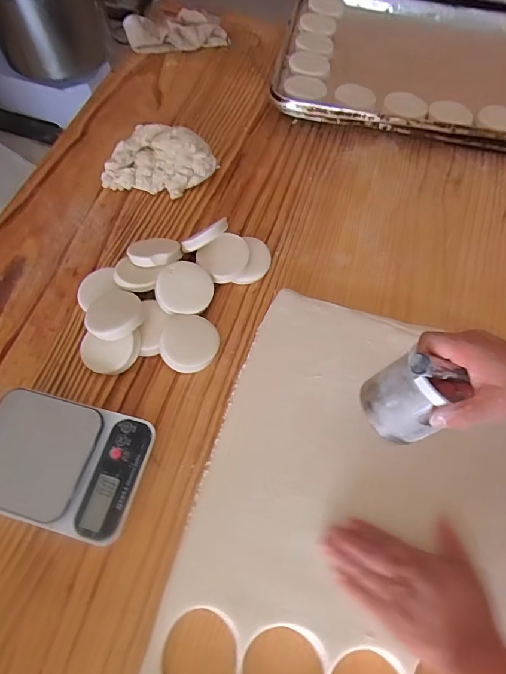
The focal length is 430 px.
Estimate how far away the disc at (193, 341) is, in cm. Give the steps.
Edges: (158, 343), (219, 343)
Actual span ≈ 7.9 cm
Span in the image = 219 − 158 = 61 px
Depth = focal length × actual span ÷ span in the image = 430 × 7.9 ÷ 61 = 55.7 cm
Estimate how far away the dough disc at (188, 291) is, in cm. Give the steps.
Edges: (154, 288), (214, 288)
Actual span ≈ 8.0 cm
Span in the image = 214 − 154 = 60 px
Depth = focal length × actual span ÷ span in the image = 430 × 8.0 ÷ 60 = 57.3 cm
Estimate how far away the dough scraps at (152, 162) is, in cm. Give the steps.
Edges: (111, 153), (216, 168)
Actual span ≈ 16.8 cm
Span in the image = √((216 − 111)² + (168 − 153)²) = 106 px
Depth = focal length × actual span ÷ span in the image = 430 × 16.8 ÷ 106 = 68.2 cm
